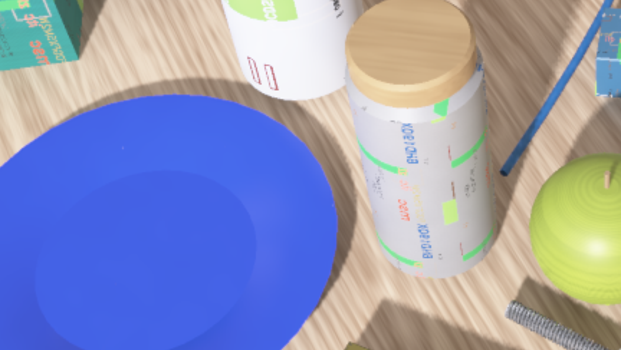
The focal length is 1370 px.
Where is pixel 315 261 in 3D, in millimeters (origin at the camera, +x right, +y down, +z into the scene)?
(3, 43, 686)

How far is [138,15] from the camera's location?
2.740 ft

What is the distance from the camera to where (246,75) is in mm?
776

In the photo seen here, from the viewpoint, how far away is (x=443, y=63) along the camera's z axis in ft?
1.888

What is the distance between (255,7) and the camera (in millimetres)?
712

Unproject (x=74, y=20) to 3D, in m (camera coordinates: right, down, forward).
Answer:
(-0.139, -0.091, 0.819)

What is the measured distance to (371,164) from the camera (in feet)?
2.053

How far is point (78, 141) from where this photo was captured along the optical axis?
762 millimetres

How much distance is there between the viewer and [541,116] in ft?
2.404

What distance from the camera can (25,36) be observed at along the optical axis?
800 millimetres

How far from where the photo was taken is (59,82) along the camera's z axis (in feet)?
2.659
